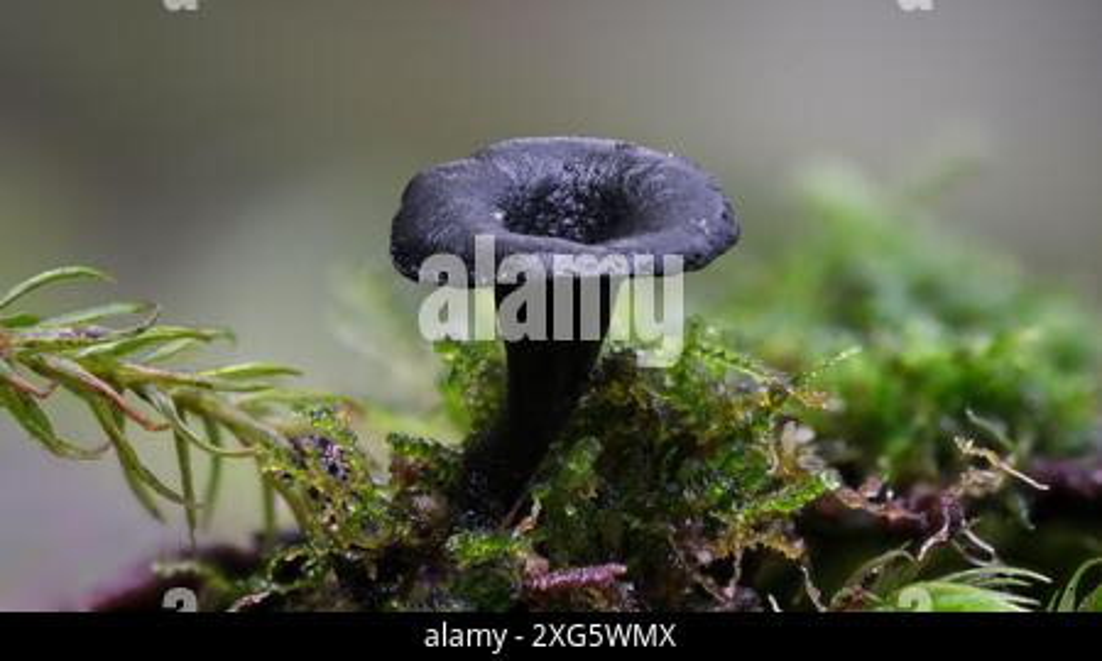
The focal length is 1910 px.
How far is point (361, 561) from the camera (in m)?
0.089
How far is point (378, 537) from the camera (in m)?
0.088
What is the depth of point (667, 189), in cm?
8.4
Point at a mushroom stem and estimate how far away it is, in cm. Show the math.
Position in the image: (532, 407)
Opposite edges: (473, 522), (601, 277)
Size in the image = sqrt((601 - 473)^2 + (522 - 277)^2) = 276 px
Real size ≈ 1.3 cm
Distance from the camera = focal length * real size / size in the image = 1910 * 1.3 / 276 = 9.0 cm
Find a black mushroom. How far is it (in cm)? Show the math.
Position in the image: (544, 231)
Opposite edges: (461, 505), (608, 143)
Size in the image = sqrt((608 - 461)^2 + (505 - 143)^2) = 391 px
Real size ≈ 1.8 cm
Distance from the camera = focal length * real size / size in the image = 1910 * 1.8 / 391 = 8.8 cm
